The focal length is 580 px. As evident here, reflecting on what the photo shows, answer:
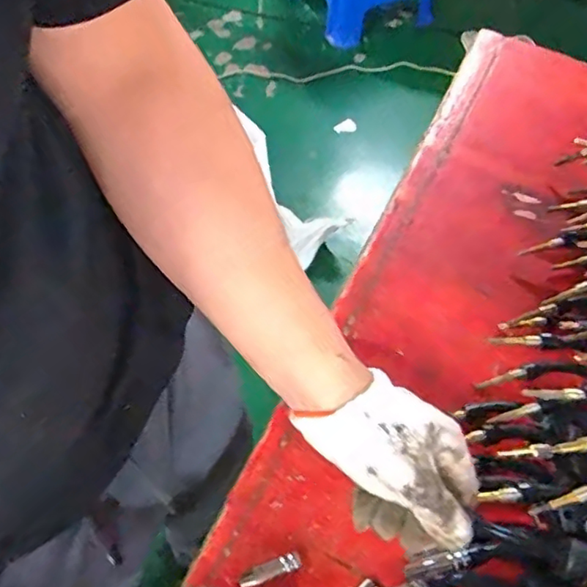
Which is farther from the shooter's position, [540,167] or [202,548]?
[540,167]

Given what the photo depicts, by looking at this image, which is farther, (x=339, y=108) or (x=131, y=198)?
(x=339, y=108)

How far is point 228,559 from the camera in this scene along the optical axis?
0.490 m

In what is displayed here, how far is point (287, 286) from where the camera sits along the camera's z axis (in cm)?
36.2

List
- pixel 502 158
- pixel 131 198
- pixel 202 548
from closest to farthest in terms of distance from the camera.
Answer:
pixel 131 198
pixel 202 548
pixel 502 158

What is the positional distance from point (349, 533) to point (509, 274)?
0.336 meters

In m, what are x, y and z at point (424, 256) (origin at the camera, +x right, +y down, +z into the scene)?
(0.154, -0.043, 0.682)

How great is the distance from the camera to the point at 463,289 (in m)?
0.658

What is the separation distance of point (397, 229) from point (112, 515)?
1.447ft

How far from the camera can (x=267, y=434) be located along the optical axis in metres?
0.546

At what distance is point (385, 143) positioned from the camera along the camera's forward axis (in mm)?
1840

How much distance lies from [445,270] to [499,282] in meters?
0.061

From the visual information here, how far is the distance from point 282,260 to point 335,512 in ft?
0.867

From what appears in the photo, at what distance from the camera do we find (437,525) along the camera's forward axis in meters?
0.374

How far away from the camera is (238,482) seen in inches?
20.78

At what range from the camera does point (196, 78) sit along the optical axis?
34.0 cm

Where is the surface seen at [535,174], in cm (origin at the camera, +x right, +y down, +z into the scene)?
(30.5, -15.0, 73.7)

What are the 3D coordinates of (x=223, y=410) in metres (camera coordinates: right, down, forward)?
(-0.066, 0.110, 0.546)

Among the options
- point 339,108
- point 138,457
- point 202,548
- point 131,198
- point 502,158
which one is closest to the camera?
point 131,198

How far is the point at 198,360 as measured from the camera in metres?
0.491

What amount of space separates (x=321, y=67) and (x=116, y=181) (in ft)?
6.393

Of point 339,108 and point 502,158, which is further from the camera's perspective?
point 339,108

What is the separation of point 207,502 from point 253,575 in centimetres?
7.4
